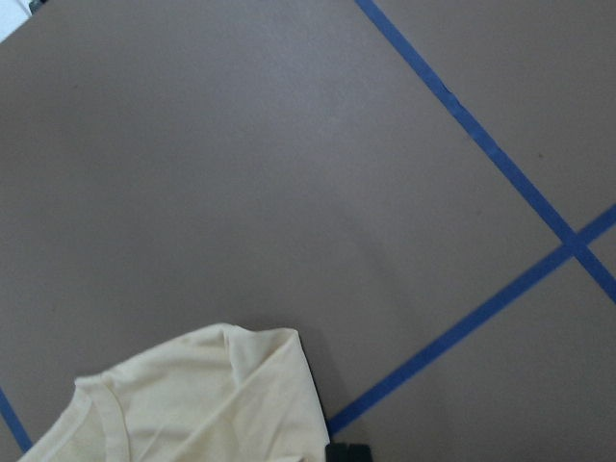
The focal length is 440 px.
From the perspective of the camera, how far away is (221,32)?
1.122ft

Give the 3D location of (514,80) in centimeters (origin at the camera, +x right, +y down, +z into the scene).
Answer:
(14.0, -10.2, 30.3)

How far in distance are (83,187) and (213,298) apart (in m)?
0.14

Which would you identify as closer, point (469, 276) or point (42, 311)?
point (469, 276)

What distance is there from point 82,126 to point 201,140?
10.2cm

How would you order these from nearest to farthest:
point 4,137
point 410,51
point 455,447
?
1. point 455,447
2. point 410,51
3. point 4,137

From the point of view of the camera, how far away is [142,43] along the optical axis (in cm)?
35.2

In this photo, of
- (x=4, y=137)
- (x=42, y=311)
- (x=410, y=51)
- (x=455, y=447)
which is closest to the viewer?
(x=455, y=447)

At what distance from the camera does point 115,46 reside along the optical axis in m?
0.36

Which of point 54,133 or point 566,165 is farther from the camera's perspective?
point 54,133

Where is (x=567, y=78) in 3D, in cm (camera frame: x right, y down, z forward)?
(17.3, -10.1, 29.8)

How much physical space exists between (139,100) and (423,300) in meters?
0.26

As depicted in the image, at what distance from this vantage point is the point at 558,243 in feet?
0.94

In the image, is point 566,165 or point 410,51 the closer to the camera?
point 566,165

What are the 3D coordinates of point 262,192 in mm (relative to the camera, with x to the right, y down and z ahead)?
(-34, -27, 322)

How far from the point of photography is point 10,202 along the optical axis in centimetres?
35.5

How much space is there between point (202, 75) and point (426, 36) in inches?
6.62

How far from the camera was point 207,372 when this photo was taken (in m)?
0.30

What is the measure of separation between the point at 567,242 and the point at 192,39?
0.31 metres

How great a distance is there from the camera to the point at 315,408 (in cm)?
29.2

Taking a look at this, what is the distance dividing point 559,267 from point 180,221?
0.26 meters

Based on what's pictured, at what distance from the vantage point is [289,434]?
28.6 centimetres

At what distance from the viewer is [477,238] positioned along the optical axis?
296 mm
